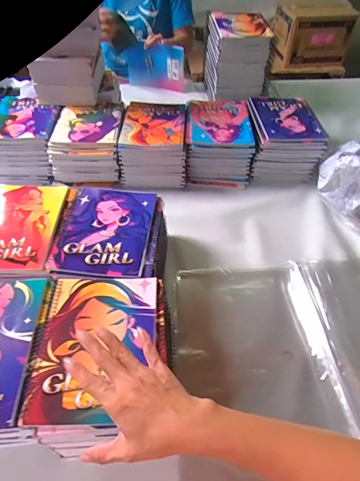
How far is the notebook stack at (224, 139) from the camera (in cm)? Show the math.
Edges: (218, 101), (218, 187)
Real size ≈ 21.9 cm
Size in pixels = 187 - 101 = 86 px
Focal length ≈ 330 px
Depth = focal length × real size / size in pixels = 330 × 21.9 / 86 = 84.0 cm
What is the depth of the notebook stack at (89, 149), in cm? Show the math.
Edges: (85, 107), (85, 183)
Real size ≈ 19.1 cm
Size in pixels = 183 - 107 = 76 px
Depth = focal length × real size / size in pixels = 330 × 19.1 / 76 = 82.9 cm
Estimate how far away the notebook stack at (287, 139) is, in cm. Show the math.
Edges: (287, 98), (287, 182)
Real size ≈ 21.9 cm
Size in pixels = 182 - 98 = 84 px
Depth = focal length × real size / size in pixels = 330 × 21.9 / 84 = 86.0 cm
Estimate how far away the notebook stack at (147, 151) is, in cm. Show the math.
Edges: (151, 104), (151, 189)
Real size ≈ 21.5 cm
Size in pixels = 189 - 104 = 85 px
Depth = focal length × real size / size in pixels = 330 × 21.5 / 85 = 83.5 cm
